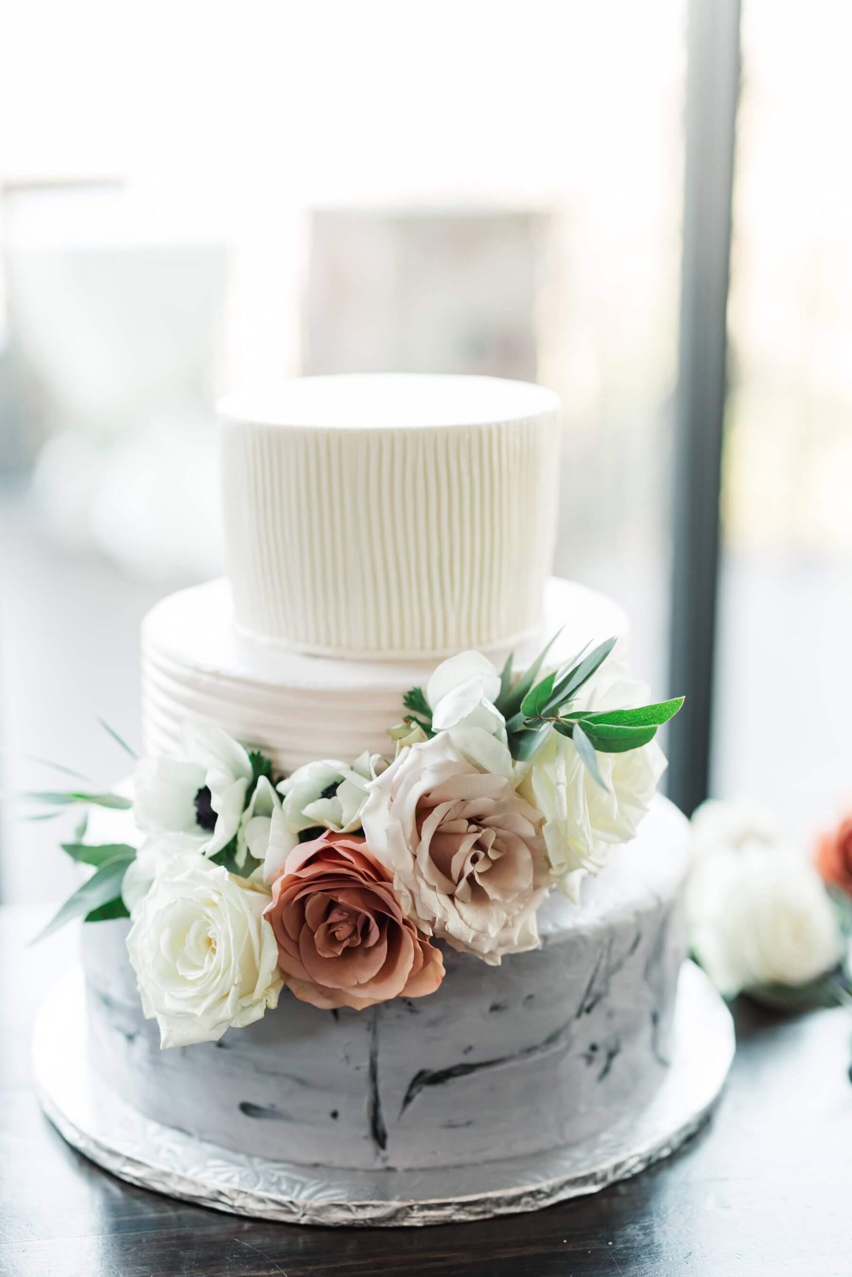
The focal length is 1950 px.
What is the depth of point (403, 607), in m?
0.846
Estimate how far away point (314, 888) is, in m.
0.783
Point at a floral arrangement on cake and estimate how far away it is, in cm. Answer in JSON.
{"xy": [373, 843], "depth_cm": 77.6}
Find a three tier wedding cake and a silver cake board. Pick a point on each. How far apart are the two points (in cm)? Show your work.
Three tier wedding cake: pixel (389, 803), depth: about 77.4 cm
Silver cake board: pixel (372, 1188), depth: about 83.5 cm
Gap across the image: about 17.0 cm
Depth gap = 83.5 - 77.4 = 6.1 cm
Total distance = sqrt(gap across the image^2 + depth gap^2) = sqrt(17.0^2 + 6.1^2) = 18.1 cm
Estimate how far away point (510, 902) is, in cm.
78.1
